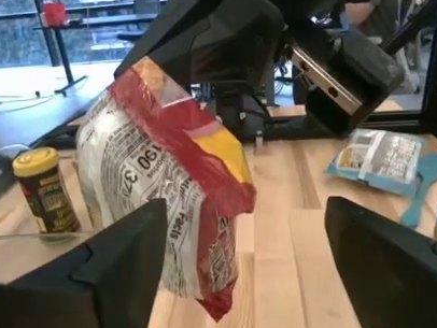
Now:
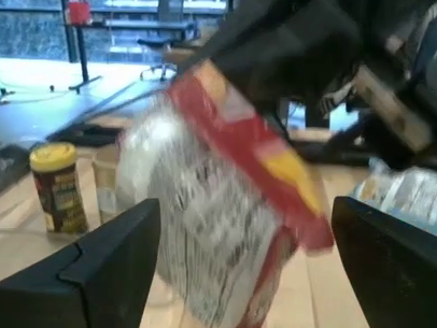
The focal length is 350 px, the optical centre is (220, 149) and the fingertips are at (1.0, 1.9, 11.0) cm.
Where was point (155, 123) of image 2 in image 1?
[99, 117]
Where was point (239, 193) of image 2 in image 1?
[175, 171]
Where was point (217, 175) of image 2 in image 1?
[157, 159]
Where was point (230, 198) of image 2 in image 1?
[168, 177]
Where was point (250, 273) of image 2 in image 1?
[190, 240]
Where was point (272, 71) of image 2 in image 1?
[208, 58]
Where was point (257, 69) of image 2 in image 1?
[194, 57]
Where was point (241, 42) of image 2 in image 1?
[177, 33]
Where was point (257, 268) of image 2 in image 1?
[195, 235]
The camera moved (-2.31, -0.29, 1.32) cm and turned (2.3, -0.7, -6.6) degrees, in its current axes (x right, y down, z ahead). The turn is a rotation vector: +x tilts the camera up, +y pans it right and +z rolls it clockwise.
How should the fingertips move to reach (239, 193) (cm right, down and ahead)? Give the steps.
Same point in image 1: (175, 171)
Lens distortion: small
Corrected for the turn = (175, 171) rotated by (-2.3, 0.7, 6.6) degrees = (176, 180)
Parallax in x = 176 - 239 = -63 px
Pixels from centre = 176 - 220 = -44 px
Depth = (focal length × move right - pixels from centre × move ahead) / parallax = (350 × (-2.31) - (-44) × 1.32) / (-63) = (-808.5 - (-58.08)) / (-63) = -750.42 / (-63) = 11.9 cm
Right of the camera = (x - centre x) × depth / focal length = (239 - 220) × 11.9 / 350 = 0.6 cm
Down from the camera = (y - centre y) × depth / focal length = (193 - 149) × 11.9 / 350 = 1.5 cm
From the fingertips = (right, down, depth) - fingertips = (0.6, 1.5, 11.9) - (1.0, 1.9, 11.0) = (-0.4, -0.4, 0.9) cm
Would closing now pinch that exact spot? maybe
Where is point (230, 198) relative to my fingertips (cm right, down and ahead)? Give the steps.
Same point in image 1: (168, 177)
Lens distortion: small
Corrected for the turn = (168, 177) rotated by (-2.3, 0.7, 6.6) degrees = (168, 185)
Parallax in x = 168 - 230 = -62 px
Pixels from centre = 168 - 220 = -52 px
Depth = (focal length × move right - pixels from centre × move ahead) / parallax = (350 × (-2.31) - (-52) × 1.32) / (-62) = (-808.5 - (-68.64)) / (-62) = -739.86 / (-62) = 11.9 cm
Right of the camera = (x - centre x) × depth / focal length = (230 - 220) × 11.9 / 350 = 0.3 cm
Down from the camera = (y - centre y) × depth / focal length = (198 - 149) × 11.9 / 350 = 1.7 cm
From the fingertips = (right, down, depth) - fingertips = (0.3, 1.7, 11.9) - (1.0, 1.9, 11.0) = (-0.7, -0.2, 0.9) cm
Would closing now pinch that exact spot? maybe
